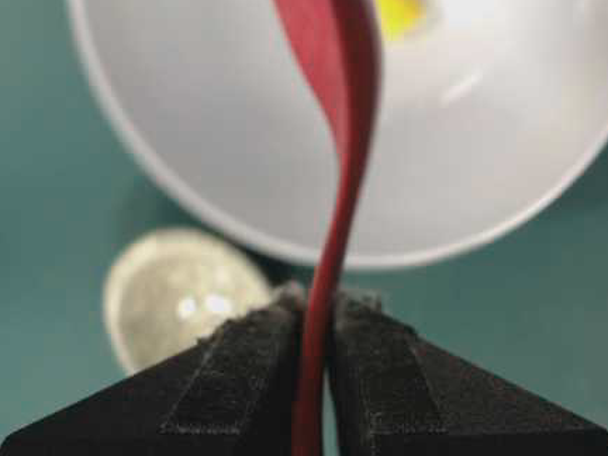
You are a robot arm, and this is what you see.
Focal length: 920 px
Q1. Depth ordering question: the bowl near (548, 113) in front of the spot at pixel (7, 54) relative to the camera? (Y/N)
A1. Y

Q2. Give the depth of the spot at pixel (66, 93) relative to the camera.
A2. 332 millimetres

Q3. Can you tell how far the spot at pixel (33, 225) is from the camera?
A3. 349 millimetres

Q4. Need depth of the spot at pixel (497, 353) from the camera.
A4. 342 millimetres

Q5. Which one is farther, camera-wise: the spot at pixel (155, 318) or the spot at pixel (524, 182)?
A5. the spot at pixel (155, 318)

